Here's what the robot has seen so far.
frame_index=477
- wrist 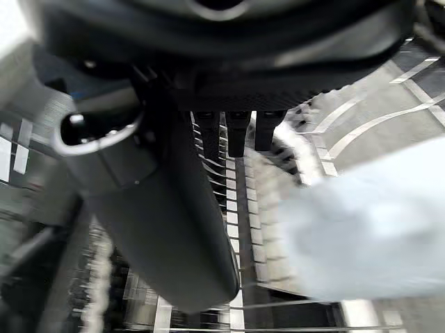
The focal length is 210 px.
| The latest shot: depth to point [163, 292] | 3 inches |
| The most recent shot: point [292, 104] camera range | 3 inches |
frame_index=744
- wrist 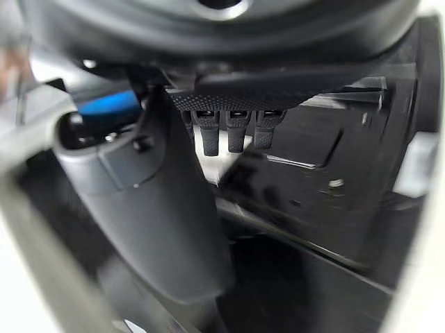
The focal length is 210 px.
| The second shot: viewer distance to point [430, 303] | 4 inches |
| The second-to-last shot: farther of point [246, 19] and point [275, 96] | Point [275, 96] |
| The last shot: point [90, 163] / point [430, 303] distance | 6 inches |
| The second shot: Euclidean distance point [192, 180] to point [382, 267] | 6 inches |
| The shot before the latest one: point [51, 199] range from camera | 8 inches |
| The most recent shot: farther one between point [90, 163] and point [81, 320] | Point [81, 320] |
